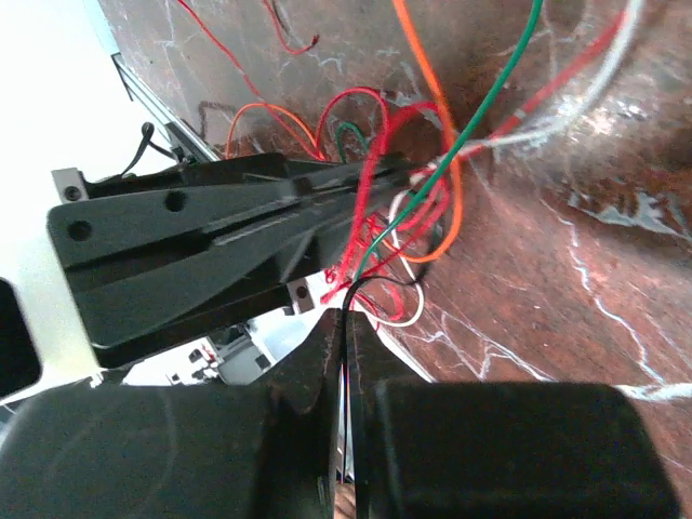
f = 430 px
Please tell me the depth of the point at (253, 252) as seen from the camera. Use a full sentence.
The camera sees the point at (253, 252) at a depth of 145 mm.
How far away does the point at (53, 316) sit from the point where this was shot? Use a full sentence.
The image puts the point at (53, 316) at a depth of 147 mm.
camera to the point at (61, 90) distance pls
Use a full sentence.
In camera coordinates, the point at (61, 90) has a depth of 610 mm.
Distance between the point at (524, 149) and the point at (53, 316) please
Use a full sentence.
A straight line from the point at (524, 149) to the point at (53, 316) would be 168 mm long.
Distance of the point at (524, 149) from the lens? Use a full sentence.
The point at (524, 149) appears at a camera distance of 133 mm.
